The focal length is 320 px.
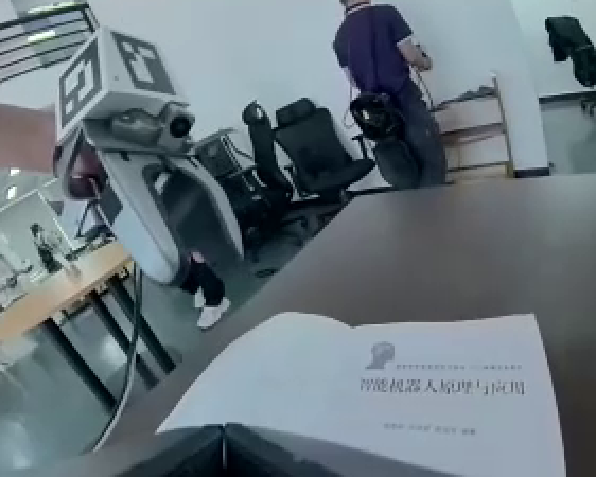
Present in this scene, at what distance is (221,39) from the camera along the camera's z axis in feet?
9.22

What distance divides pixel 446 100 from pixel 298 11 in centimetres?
133.6

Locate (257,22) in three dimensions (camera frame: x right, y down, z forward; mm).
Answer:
(-276, -1909, 2577)

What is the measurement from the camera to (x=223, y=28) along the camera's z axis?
2.75 metres

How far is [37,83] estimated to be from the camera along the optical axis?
2.99 m

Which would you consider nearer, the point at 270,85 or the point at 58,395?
the point at 58,395

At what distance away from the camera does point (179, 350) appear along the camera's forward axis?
1.87 m

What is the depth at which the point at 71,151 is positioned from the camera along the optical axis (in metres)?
0.19

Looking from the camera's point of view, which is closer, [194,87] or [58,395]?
[58,395]

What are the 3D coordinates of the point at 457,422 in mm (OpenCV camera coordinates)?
(127, 134, 217)

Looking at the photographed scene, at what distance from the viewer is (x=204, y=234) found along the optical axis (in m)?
0.25

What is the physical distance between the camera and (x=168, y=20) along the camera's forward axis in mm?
2943

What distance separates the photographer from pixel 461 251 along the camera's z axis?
0.43 meters

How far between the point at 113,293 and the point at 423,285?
1.55 m

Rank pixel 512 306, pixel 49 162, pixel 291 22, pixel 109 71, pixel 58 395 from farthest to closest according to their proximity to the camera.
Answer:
pixel 291 22, pixel 58 395, pixel 512 306, pixel 49 162, pixel 109 71

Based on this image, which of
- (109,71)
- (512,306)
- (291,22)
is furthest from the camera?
(291,22)

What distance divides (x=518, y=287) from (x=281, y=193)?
8.376 feet

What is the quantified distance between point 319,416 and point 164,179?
243 millimetres

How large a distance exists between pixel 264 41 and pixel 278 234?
1.76m

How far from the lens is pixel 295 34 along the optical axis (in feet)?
8.22

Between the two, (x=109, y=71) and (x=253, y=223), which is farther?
(x=253, y=223)

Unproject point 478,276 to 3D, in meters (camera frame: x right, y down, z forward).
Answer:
(0.217, 0.041, 0.373)
